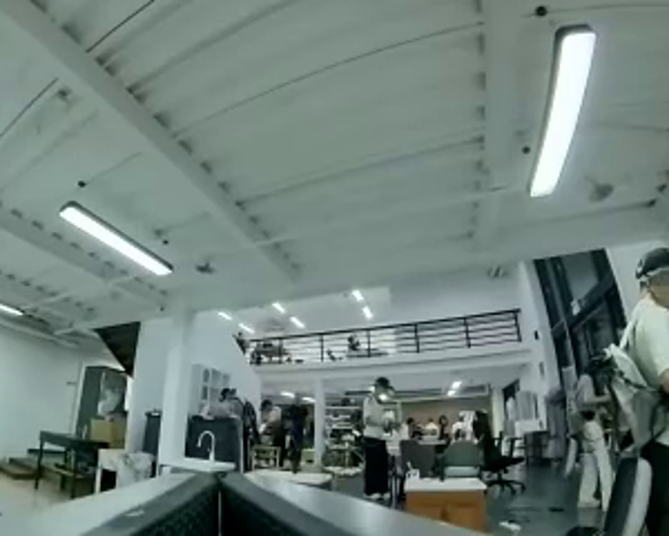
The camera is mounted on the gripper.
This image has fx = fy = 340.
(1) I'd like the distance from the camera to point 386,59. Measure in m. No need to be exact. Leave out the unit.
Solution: 2.0
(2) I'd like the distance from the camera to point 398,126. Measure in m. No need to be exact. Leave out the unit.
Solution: 2.5
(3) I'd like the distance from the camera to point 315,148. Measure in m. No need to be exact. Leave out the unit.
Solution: 2.7
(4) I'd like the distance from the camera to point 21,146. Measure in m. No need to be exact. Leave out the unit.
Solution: 1.9
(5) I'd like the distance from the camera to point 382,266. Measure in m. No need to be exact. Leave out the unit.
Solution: 3.9
